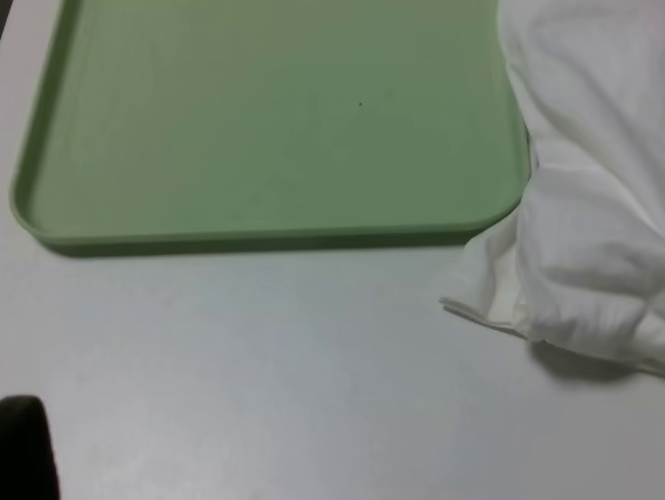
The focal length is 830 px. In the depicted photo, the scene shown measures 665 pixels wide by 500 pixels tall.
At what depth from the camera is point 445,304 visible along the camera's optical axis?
14.80 inches

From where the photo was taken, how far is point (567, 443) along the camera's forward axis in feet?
1.113

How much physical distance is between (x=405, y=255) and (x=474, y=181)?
53mm

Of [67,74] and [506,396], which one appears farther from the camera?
[67,74]

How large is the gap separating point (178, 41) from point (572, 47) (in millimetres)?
219

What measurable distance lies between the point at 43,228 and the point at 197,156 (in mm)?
83

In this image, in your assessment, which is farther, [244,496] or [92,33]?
[92,33]

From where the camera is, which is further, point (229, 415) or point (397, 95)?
point (397, 95)

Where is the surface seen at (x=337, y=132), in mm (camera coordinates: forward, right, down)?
(431, 2, -61)

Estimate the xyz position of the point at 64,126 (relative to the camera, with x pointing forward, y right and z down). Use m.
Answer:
(0.453, -0.143, -0.066)

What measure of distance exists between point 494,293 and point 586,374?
0.053m

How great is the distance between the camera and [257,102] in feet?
1.470

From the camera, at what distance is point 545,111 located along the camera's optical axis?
0.402 m

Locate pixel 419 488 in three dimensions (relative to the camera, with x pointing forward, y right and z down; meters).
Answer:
(0.337, 0.035, 0.096)

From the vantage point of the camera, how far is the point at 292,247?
15.76 inches

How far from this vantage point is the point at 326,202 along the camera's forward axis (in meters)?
0.410

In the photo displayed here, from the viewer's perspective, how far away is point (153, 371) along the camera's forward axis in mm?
375

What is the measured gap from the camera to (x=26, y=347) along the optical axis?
38.8 centimetres

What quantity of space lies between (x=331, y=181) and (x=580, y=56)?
0.443 ft

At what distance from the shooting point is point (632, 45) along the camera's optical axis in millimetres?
402

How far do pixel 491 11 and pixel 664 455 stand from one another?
0.837ft
